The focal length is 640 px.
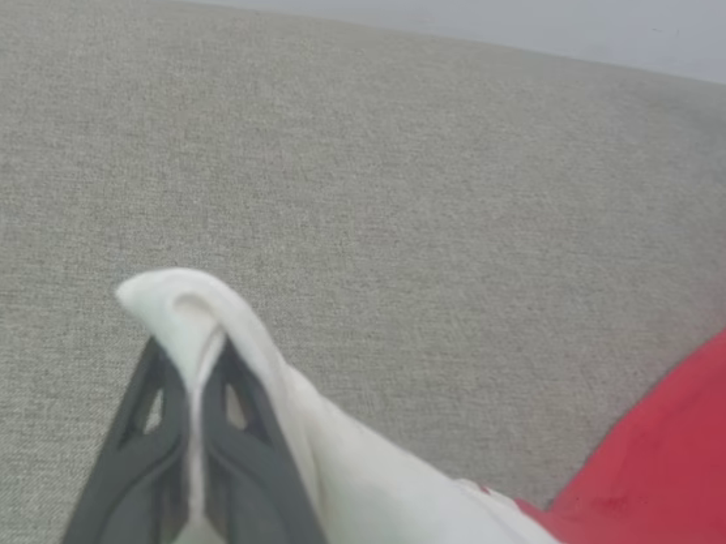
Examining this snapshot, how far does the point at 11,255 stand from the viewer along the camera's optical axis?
21.1 centimetres

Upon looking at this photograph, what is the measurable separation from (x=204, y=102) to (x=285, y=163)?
58mm

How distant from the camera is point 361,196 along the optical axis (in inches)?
11.48

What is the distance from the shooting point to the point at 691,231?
1.142 ft

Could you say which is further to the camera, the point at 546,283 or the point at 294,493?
the point at 546,283

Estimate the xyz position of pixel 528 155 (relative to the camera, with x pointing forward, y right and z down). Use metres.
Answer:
(0.358, 0.083, -0.060)

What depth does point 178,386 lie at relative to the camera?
0.08m

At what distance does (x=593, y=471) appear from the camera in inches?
8.77

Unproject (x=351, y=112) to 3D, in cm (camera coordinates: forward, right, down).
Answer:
(34.4, -0.7, -8.3)

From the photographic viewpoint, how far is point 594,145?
0.39 m

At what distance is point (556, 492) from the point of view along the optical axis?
0.727ft

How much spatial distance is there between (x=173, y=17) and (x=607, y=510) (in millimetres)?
343

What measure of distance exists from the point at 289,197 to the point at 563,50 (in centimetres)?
53.3

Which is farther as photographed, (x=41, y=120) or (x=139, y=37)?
(x=139, y=37)

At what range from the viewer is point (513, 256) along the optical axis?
0.29 metres

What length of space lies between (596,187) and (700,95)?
20.2 centimetres

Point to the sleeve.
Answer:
[398, 528]

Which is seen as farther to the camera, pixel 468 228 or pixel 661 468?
pixel 468 228
